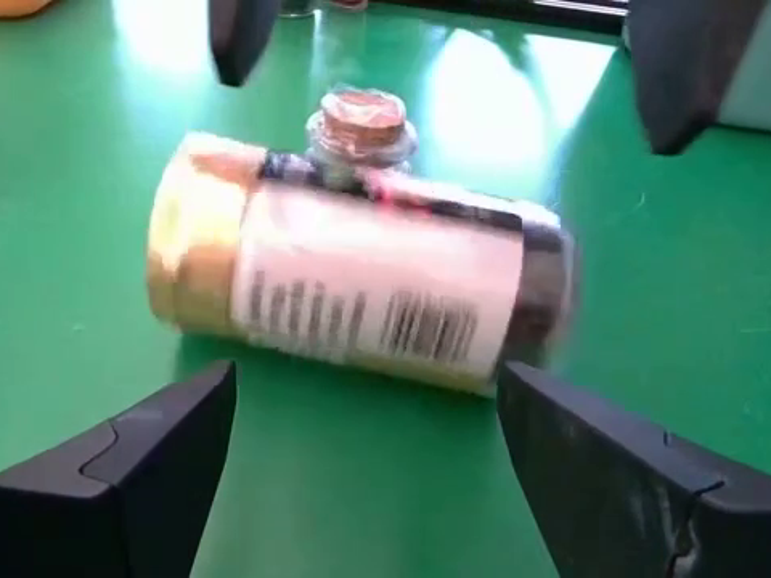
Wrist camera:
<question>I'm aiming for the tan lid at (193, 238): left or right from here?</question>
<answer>For the tan lid at (193, 238), it's left.</answer>
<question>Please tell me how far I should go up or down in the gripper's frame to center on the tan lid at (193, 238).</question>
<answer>I'd say 0.024 meters up.</answer>
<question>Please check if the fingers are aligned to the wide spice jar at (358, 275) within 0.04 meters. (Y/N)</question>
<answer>Y</answer>
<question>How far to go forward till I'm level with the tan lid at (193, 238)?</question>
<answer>Looks like 0.032 meters.</answer>
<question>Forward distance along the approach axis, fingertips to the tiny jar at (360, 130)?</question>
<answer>Around 0.047 meters to go.</answer>
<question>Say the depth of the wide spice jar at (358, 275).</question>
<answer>The camera is 0.129 meters from the wide spice jar at (358, 275).</answer>
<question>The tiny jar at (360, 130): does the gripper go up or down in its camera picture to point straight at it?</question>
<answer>Shift up.</answer>
